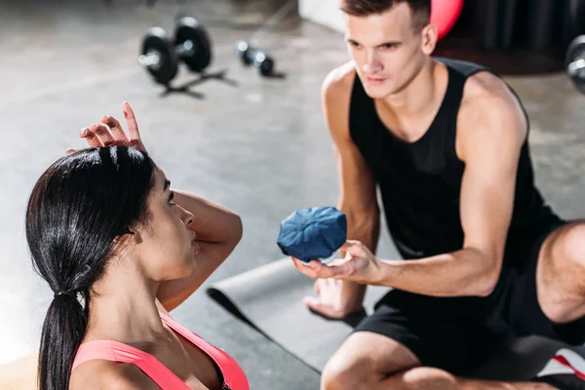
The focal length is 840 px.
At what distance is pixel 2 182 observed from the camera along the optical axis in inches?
144

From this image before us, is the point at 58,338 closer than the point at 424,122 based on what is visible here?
Yes

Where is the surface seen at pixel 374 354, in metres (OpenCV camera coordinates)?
(0.20, 0.39, 2.05)

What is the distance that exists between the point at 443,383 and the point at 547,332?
1.15 ft

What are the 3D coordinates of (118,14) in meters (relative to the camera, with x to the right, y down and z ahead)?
(-1.31, -1.37, 6.37)

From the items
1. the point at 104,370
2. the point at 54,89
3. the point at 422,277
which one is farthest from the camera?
the point at 54,89

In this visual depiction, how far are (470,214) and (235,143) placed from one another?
6.71 ft

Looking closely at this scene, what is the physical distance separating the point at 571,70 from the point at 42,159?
8.47ft

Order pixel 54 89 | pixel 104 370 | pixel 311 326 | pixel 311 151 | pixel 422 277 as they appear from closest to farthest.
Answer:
pixel 104 370 < pixel 422 277 < pixel 311 326 < pixel 311 151 < pixel 54 89

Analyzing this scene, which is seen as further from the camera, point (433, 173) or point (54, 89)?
point (54, 89)

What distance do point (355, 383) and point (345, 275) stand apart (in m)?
0.33

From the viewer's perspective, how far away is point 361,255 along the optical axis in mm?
1843

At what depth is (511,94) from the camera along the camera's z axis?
212 centimetres

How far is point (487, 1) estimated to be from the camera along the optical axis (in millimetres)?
5070

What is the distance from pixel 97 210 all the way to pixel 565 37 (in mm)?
4262

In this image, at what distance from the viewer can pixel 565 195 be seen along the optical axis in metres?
3.32

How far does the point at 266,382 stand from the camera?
92.4 inches

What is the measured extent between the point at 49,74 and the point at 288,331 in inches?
122

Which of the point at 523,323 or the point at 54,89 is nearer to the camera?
the point at 523,323

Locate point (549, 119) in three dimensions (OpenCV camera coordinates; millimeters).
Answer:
(1225, -360, 4020)

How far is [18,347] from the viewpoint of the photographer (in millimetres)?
2545

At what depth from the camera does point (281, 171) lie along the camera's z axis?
3.65m

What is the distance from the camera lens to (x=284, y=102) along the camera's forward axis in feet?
14.5
